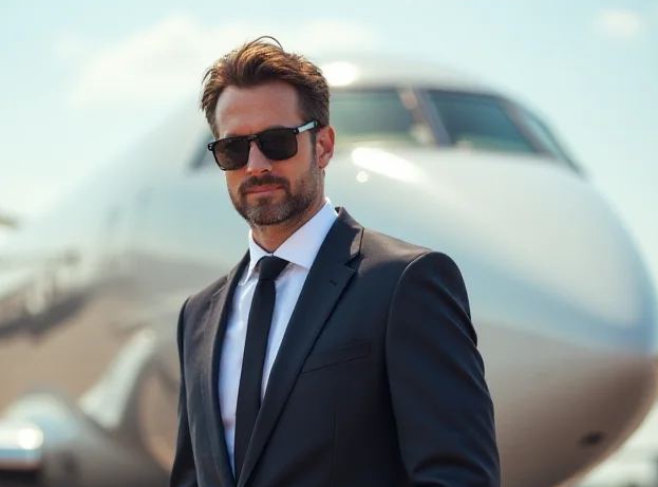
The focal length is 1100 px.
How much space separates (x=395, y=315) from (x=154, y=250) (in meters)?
5.26

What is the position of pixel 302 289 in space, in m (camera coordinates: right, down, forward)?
(-0.06, 0.11, 2.56)

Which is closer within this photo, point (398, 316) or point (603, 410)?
point (398, 316)

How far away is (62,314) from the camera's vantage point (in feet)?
30.7

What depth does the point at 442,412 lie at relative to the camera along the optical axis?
2.32 m

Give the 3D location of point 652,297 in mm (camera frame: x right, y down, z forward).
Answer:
(1535, 256, 5237)

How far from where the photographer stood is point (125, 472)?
8.89 metres

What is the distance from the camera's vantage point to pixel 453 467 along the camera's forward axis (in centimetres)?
228

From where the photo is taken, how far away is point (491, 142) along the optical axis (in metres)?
6.91

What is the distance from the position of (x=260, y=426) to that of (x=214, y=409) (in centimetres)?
23

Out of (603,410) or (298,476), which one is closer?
(298,476)

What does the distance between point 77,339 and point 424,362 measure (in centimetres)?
702

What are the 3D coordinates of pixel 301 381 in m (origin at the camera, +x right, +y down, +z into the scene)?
(-0.06, 0.31, 2.45)

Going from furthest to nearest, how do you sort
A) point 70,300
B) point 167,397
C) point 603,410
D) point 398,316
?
1. point 70,300
2. point 167,397
3. point 603,410
4. point 398,316

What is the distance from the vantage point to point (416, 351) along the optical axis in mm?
2370

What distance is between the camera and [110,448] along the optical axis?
8.70 metres

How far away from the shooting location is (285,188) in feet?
8.75

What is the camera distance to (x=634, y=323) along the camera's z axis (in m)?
4.83

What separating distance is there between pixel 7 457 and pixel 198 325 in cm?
682

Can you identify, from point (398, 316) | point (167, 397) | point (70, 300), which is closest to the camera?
point (398, 316)

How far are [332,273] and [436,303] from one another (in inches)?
11.0

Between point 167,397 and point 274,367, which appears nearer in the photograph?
point 274,367

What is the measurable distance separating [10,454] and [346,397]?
747cm
